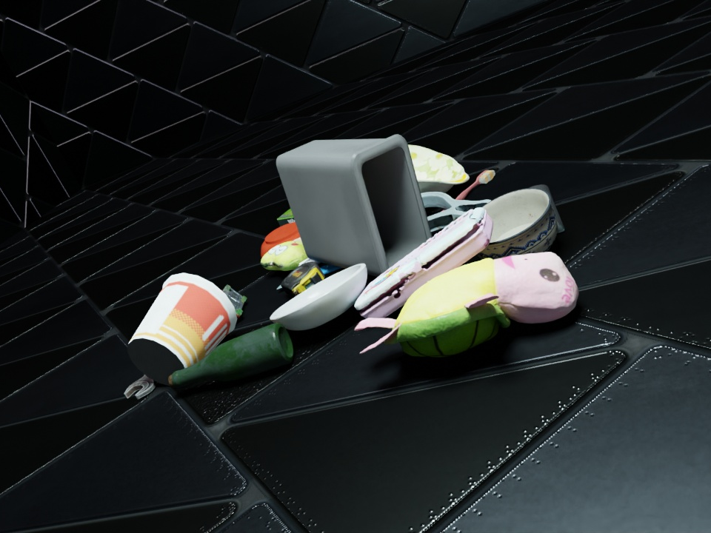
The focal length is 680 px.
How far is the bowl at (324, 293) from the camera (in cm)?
92.9
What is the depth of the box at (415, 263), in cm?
84.8
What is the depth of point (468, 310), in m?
0.689
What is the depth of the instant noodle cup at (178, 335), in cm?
98.3
